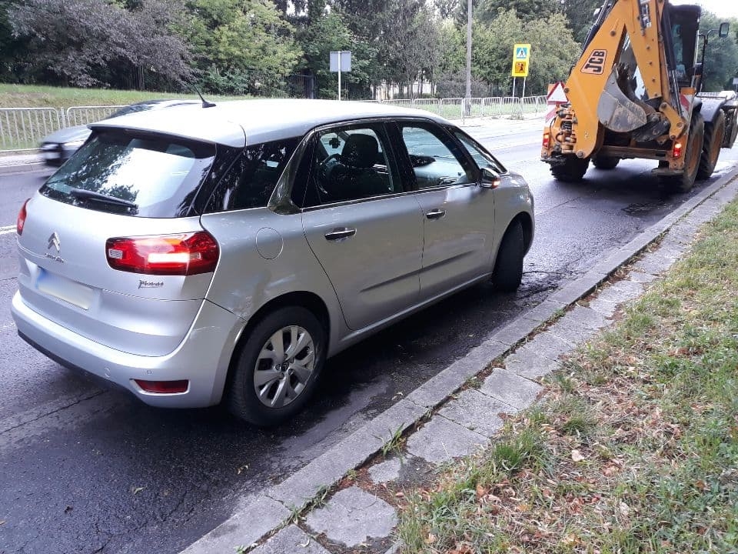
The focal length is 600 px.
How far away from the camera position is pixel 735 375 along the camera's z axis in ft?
11.0

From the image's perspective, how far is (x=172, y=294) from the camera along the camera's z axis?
9.07ft

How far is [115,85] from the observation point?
27.3 m

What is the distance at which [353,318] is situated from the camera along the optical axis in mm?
3707

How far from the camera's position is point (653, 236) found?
6.99 m

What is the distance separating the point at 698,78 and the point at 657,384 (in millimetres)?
9811

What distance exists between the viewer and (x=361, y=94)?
41125mm

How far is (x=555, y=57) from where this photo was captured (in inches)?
1996

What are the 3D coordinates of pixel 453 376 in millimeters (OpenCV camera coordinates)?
(520, 609, 3674)

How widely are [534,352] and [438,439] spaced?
4.19 ft

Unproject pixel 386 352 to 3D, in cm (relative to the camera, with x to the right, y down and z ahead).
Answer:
(13, 55, 444)

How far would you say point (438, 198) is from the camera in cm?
426

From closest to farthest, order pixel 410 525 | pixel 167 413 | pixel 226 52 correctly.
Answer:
pixel 410 525, pixel 167 413, pixel 226 52

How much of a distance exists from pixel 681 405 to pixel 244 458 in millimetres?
2316

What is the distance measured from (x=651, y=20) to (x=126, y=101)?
1849 cm

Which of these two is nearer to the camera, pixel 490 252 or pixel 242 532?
pixel 242 532

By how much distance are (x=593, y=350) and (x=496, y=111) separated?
3314 centimetres

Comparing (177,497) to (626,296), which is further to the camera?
(626,296)

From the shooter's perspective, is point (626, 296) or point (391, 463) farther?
point (626, 296)

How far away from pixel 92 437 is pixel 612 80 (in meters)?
9.03

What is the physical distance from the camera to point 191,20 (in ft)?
97.4

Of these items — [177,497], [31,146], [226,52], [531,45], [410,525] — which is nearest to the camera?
[410,525]

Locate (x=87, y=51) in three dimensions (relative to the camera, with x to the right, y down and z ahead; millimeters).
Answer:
(-11184, -8957, 23828)
